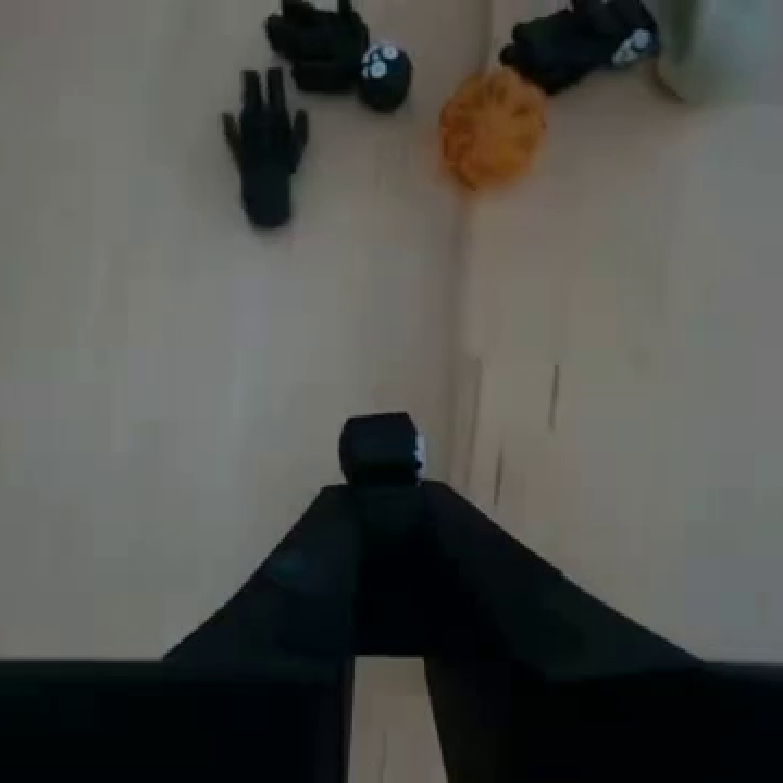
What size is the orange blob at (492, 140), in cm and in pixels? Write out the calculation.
Physical size ≈ 2.4 cm
Edges: (492, 72), (492, 183)
Apparent size = 183 − 72 = 111 px
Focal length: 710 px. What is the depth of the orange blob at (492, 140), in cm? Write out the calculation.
Depth = focal length × physical size ÷ apparent size = 710 × 2.4 ÷ 111 = 15.4 cm
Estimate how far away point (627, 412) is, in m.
0.153
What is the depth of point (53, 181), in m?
0.167
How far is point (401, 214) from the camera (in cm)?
16.1
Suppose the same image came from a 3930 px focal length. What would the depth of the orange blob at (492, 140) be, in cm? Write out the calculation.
Depth = focal length × physical size ÷ apparent size = 3930 × 2.4 ÷ 111 = 85.0 cm
